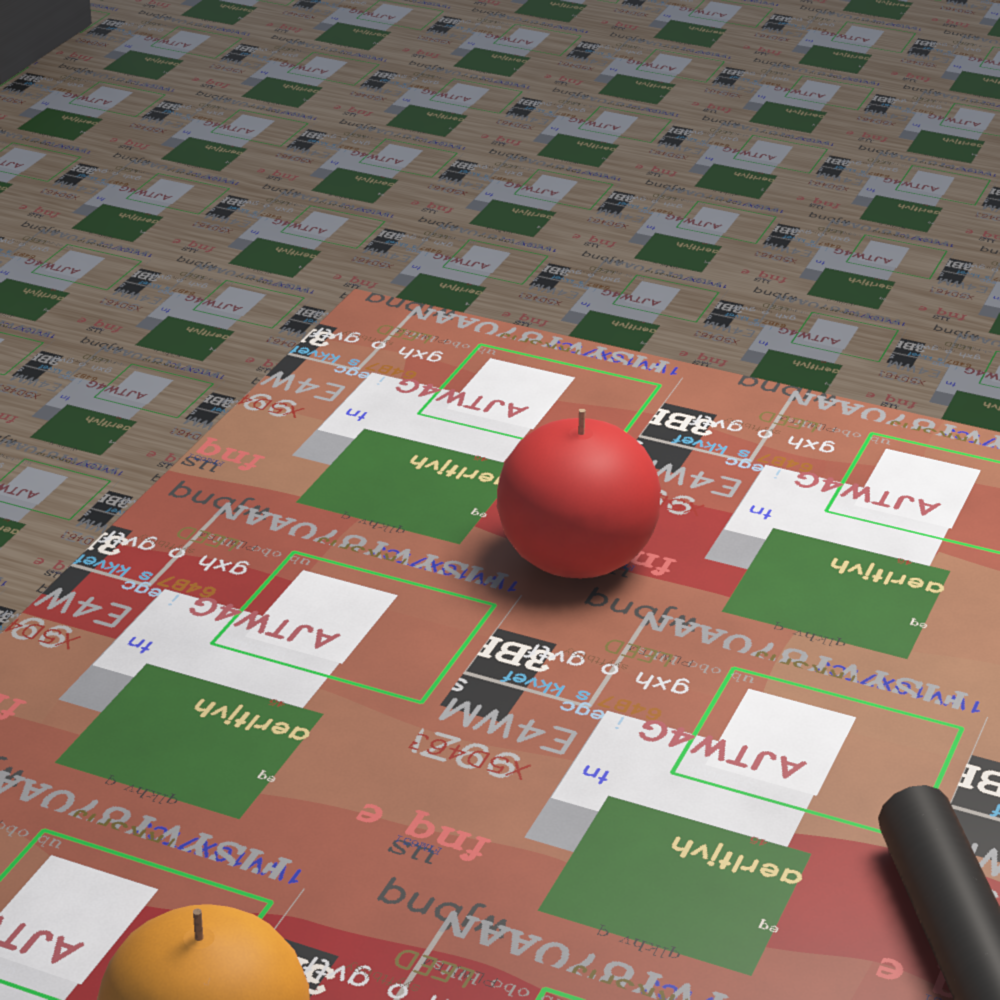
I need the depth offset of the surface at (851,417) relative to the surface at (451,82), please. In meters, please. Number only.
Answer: -1.85
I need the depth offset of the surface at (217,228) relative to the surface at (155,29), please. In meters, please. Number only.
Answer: -0.45
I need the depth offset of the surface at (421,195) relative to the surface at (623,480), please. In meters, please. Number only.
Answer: 1.73
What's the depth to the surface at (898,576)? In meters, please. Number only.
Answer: 0.96
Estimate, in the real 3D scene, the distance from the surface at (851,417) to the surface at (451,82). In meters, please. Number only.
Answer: 1.92
